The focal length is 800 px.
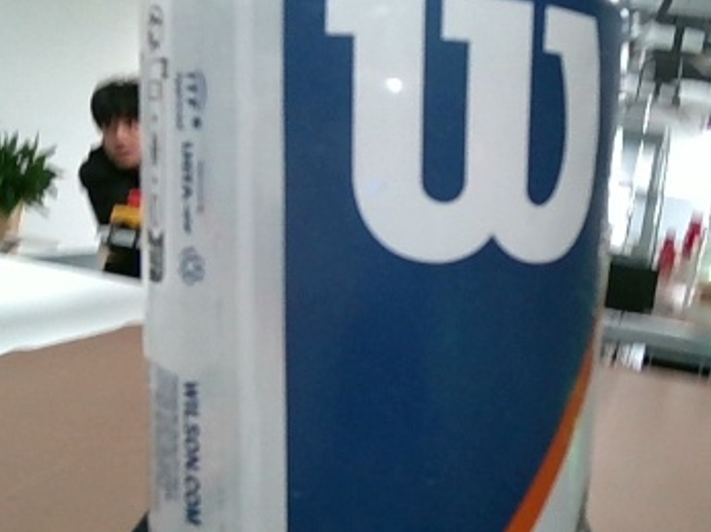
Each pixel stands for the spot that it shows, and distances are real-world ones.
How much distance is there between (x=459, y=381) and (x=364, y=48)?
3.7cm

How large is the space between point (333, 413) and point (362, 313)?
1.2 cm

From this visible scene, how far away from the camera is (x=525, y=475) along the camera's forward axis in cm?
9.3

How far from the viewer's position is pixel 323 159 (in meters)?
0.084

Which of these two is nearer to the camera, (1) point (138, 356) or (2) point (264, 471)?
(2) point (264, 471)

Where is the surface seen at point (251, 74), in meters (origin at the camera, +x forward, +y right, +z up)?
(0.084, -0.011, 0.020)

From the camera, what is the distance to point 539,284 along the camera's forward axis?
0.090 meters

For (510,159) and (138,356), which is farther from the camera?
(138,356)

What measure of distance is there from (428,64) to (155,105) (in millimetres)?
32

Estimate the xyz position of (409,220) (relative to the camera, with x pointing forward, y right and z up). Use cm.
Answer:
(8.4, 0.6, 0.5)

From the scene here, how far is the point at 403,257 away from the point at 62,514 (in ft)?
1.482

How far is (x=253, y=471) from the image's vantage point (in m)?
0.091

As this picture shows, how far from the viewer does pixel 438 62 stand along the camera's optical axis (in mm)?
82

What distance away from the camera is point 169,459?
9.8 centimetres

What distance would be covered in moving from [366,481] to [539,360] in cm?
2.4

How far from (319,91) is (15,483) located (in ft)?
1.635

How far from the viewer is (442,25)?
81 mm

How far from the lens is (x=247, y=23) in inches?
3.28

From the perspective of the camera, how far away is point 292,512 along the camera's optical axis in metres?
0.090

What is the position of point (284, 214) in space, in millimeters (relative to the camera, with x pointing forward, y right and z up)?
(85, -7, 5)

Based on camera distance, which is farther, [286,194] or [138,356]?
[138,356]
